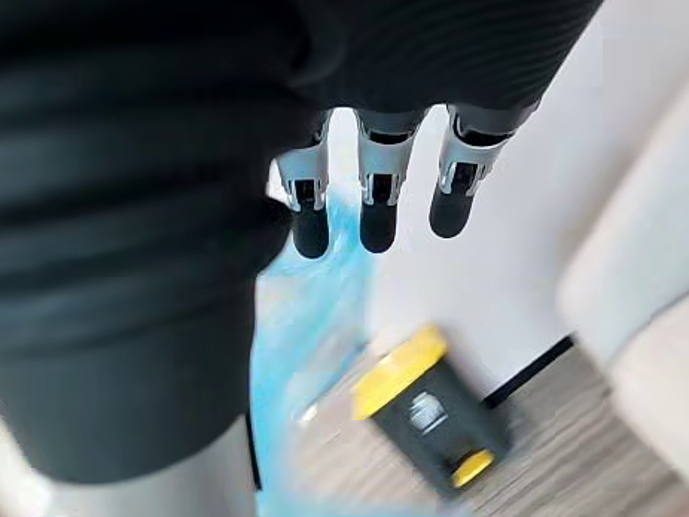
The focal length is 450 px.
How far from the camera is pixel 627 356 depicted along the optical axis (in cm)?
70.8

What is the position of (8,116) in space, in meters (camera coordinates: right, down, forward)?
(-0.034, -0.014, 0.046)

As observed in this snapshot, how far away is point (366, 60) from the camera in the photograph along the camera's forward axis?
0.072 m

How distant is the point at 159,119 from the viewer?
0.052 m

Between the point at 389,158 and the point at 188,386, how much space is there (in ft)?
0.330

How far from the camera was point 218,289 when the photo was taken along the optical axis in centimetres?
6.0

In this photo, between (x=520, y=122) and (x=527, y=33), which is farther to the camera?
(x=520, y=122)

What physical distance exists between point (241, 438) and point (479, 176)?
10.8 centimetres

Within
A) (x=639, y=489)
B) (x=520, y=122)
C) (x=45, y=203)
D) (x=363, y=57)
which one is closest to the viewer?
(x=45, y=203)

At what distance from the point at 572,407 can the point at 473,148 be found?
1322mm

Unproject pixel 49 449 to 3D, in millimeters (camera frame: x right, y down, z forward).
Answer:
(-38, 25, 59)

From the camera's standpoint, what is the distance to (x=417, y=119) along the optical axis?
0.402 feet

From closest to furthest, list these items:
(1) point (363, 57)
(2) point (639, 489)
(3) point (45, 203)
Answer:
(3) point (45, 203) → (1) point (363, 57) → (2) point (639, 489)

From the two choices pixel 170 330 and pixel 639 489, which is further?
pixel 639 489

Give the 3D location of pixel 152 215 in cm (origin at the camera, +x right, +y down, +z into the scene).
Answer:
(-2.3, -0.5, 5.4)

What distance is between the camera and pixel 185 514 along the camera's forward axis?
2.49 inches

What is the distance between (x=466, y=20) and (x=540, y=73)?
0.86 inches

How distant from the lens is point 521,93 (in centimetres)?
8.2

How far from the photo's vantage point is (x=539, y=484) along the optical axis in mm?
1062

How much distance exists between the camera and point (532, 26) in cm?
6.5

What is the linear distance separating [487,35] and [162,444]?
73 mm

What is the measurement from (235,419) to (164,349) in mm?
18

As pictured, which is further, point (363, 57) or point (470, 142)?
point (470, 142)
